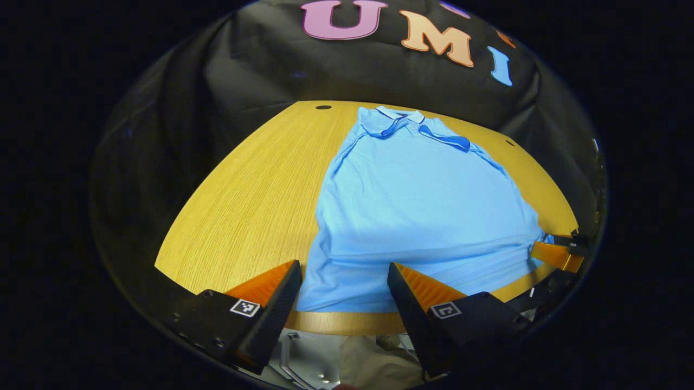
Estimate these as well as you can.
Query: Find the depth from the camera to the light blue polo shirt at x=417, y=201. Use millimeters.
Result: roughly 210 mm
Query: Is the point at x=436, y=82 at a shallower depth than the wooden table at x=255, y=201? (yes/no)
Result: no
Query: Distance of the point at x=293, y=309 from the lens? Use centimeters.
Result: roughly 11.6 cm
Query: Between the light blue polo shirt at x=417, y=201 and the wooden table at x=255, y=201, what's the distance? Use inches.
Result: roughly 8.1 in
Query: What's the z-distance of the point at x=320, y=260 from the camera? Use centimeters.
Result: roughly 14.9 cm
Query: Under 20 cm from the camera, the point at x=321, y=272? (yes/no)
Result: yes
